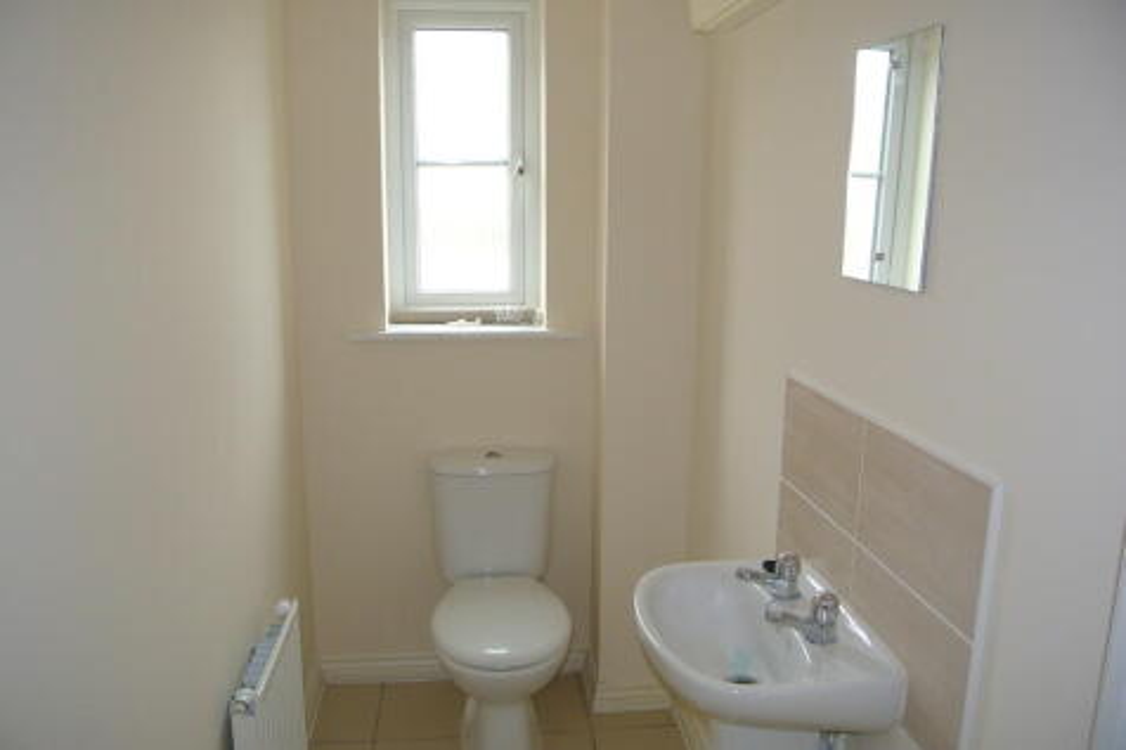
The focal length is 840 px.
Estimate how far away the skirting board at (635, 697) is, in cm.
259.6
